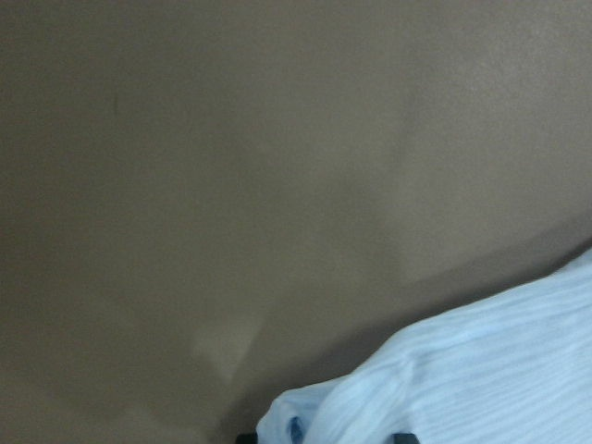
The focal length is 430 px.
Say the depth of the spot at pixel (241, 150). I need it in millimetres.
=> 138 mm.
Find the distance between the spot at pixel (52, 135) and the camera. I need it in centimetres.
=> 12.6 cm.
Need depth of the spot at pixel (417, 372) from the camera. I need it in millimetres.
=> 147 mm.
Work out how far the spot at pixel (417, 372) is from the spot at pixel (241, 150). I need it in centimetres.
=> 9.5 cm.
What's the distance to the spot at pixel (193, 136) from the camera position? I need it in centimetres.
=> 13.5 cm.
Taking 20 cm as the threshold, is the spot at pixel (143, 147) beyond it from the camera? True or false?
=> False.
